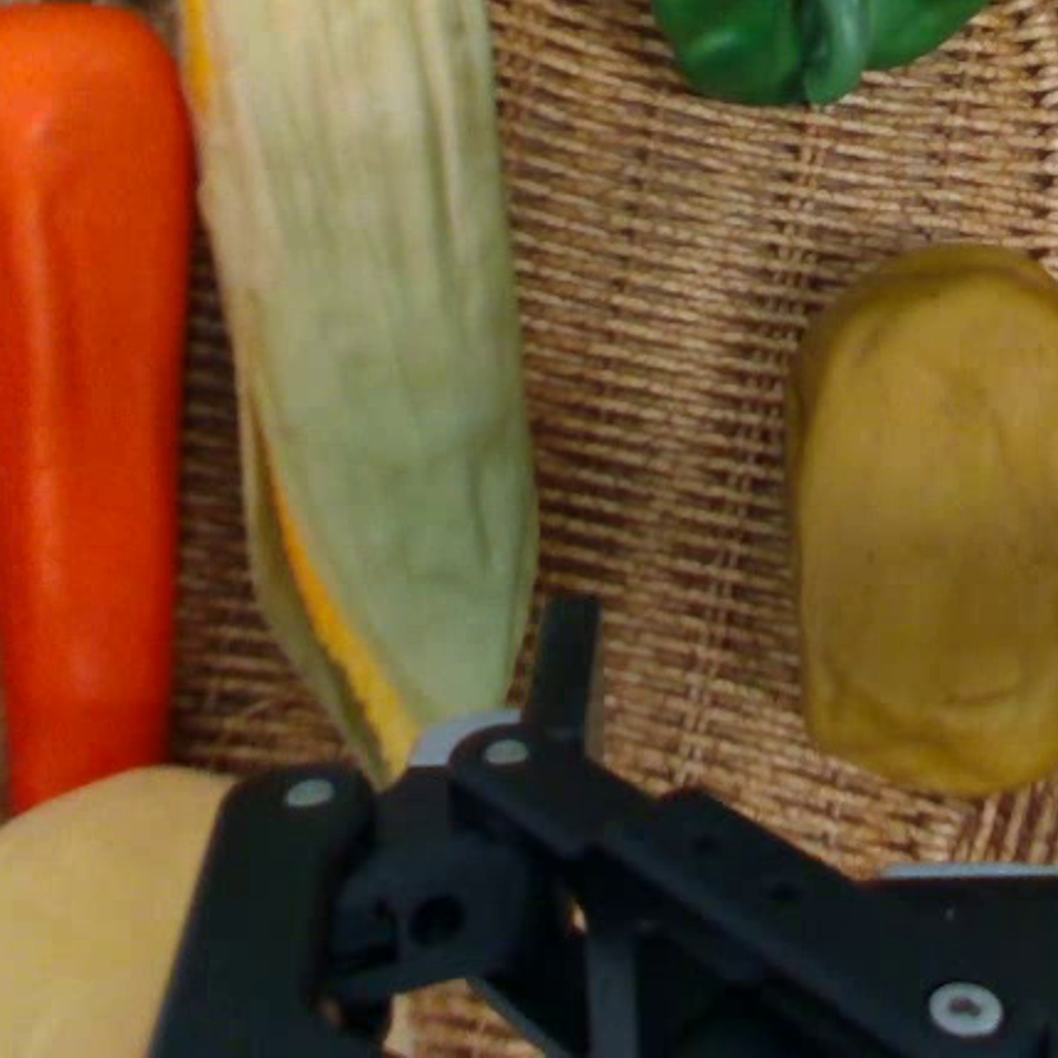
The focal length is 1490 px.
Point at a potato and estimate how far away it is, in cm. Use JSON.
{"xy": [953, 521], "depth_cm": 23.7}
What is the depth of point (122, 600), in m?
0.267
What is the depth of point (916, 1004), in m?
0.094
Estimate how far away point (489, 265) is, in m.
0.256
